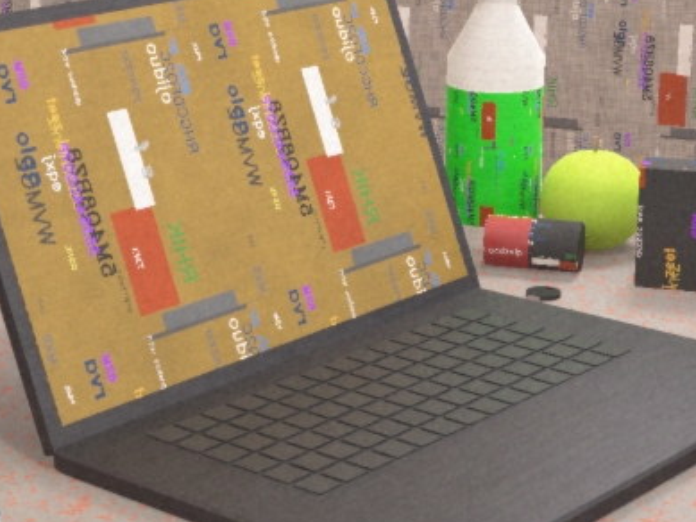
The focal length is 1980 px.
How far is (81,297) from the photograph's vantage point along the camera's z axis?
97.5 centimetres

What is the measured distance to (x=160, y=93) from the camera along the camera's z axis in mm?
1040

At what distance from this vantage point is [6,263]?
0.946 meters

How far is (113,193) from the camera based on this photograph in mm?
1003

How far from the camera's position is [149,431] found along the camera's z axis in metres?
0.969

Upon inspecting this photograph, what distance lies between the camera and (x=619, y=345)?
1097 millimetres

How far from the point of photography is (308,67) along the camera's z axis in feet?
3.698

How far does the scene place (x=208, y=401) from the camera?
101.0 centimetres
